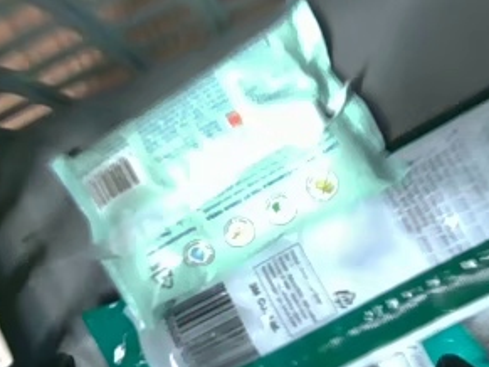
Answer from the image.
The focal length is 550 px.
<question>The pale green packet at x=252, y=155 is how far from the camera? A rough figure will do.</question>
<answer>about 22 centimeters</answer>
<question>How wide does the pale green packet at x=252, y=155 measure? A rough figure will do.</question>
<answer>about 7 centimeters</answer>
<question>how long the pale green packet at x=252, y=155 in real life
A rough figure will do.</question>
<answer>about 13 centimeters</answer>
